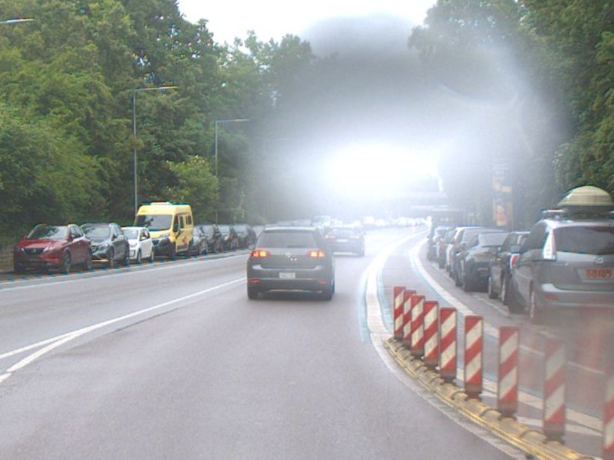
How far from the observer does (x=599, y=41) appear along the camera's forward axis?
4245 cm

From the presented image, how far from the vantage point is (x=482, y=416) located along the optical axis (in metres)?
9.86

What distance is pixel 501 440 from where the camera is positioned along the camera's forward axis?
894 centimetres

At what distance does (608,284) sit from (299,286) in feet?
24.4

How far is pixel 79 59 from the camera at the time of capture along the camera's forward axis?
61317 millimetres

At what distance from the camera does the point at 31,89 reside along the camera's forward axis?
5568 cm

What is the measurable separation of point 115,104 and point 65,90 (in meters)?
5.62

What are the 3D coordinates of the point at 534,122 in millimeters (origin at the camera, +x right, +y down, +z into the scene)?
(13379, -6072, 77177)

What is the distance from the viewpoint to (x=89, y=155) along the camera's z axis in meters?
57.0

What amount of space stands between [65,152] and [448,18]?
24.4m

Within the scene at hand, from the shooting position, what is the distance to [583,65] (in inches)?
1948

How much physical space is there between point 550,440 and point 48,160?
134 ft

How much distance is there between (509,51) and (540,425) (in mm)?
56433

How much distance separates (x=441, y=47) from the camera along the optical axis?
64645 mm

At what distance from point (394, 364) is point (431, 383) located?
1452 millimetres

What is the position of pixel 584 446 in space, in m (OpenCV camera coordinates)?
(1.63, 1.22, 7.73)

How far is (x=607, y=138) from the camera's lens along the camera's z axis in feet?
137

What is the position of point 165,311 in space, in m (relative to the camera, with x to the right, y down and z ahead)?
(-2.36, 1.31, 21.64)
